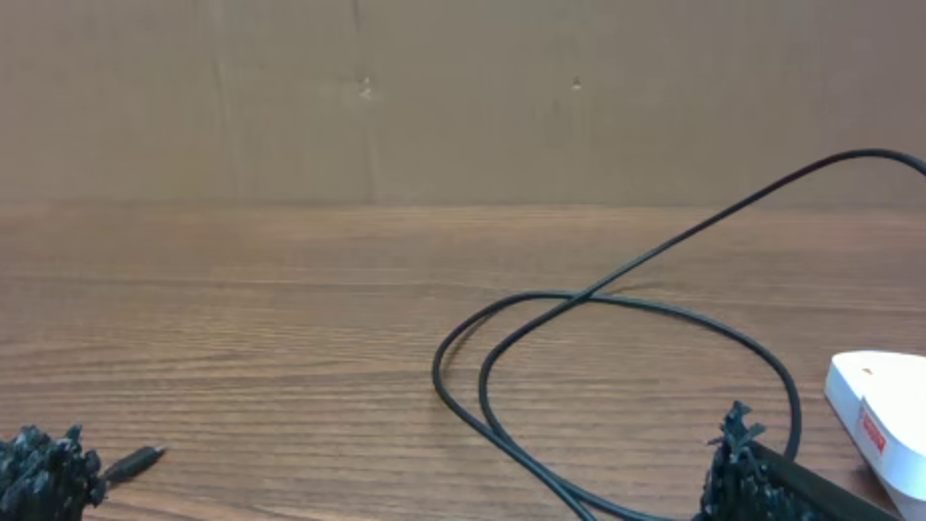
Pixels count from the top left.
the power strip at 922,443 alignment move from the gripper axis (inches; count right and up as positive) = 8.3, -4.6
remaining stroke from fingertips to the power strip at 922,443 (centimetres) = 13.1
